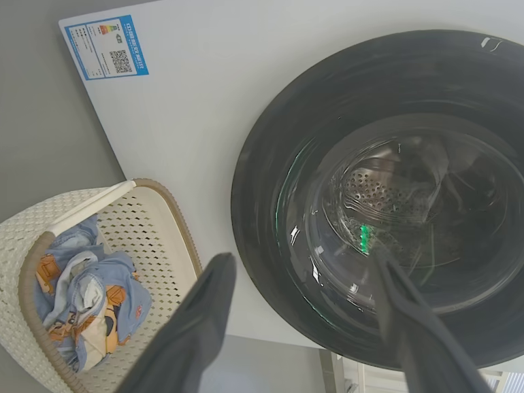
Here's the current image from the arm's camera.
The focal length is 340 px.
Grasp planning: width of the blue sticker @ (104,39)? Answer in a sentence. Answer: To grasp the blue sticker @ (104,39), the gripper must open about 66 mm.
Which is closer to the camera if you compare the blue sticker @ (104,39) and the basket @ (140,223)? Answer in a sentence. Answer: Out of the blue sticker @ (104,39) and the basket @ (140,223), closest to the camera is the blue sticker.
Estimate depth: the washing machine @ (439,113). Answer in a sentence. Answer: As far as I can tell, the washing machine @ (439,113) is 353 mm from the camera.
